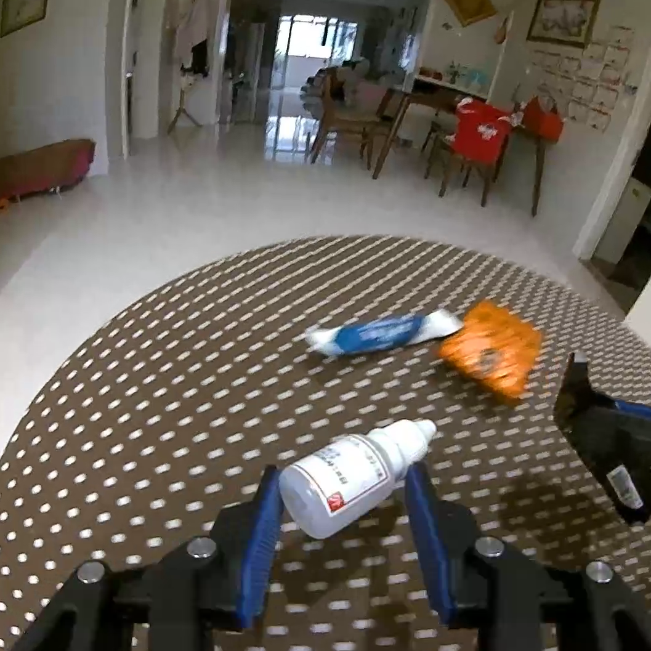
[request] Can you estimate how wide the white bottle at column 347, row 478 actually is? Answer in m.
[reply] Roughly 0.025 metres.
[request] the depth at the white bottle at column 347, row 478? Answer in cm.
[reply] Roughly 11.5 centimetres.
